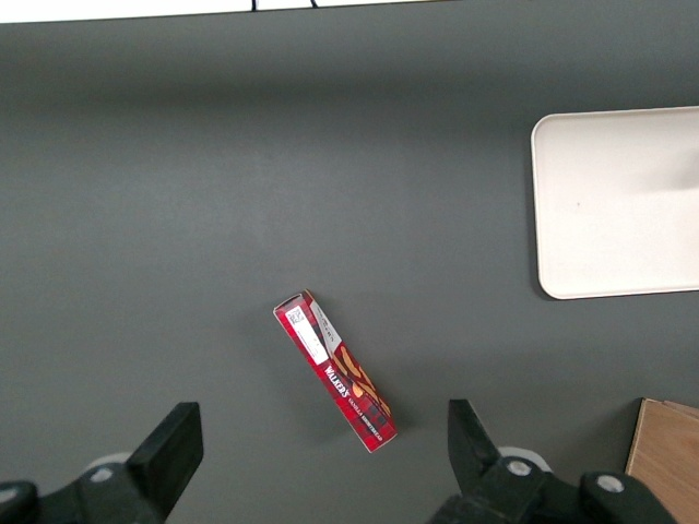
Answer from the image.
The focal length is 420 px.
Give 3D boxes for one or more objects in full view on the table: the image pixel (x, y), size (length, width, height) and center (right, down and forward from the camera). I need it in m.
- red biscuit box: [300, 317]; [0.210, 0.048, 0.110]; [-0.014, 0.132, 0.558] m

